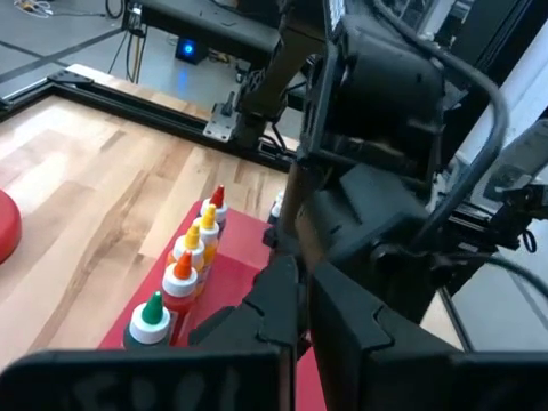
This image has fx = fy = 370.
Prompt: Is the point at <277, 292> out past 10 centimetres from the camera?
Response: No.

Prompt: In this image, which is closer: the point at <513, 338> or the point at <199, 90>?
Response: The point at <513, 338>.

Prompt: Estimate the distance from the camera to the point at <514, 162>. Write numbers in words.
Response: Two hundred fifty-three centimetres.

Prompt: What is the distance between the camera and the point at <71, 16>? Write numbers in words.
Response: Three hundred seventy-four centimetres.

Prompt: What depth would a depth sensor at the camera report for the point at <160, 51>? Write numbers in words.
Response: Three hundred seventy centimetres.

